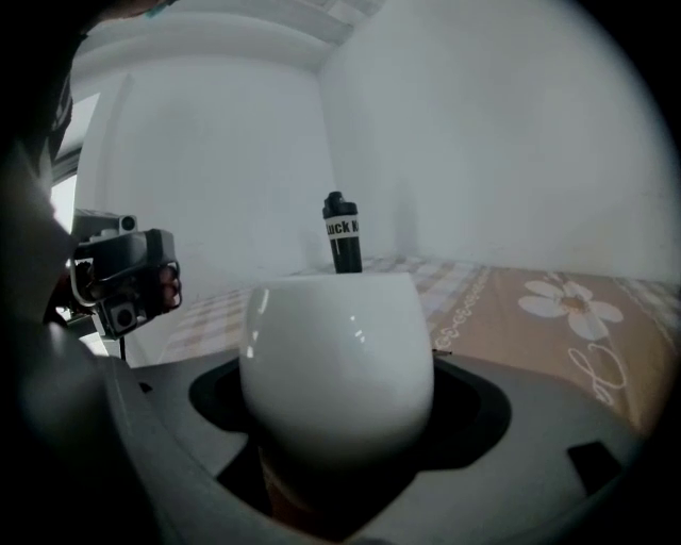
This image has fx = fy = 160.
closer one? the spot at 227,232 / the spot at 461,340
=> The spot at 461,340.
Given 0.67 meters, is the spot at 204,243 nearer the camera than that? Answer yes or no.
=> Yes.
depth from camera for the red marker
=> No red marker in this image.
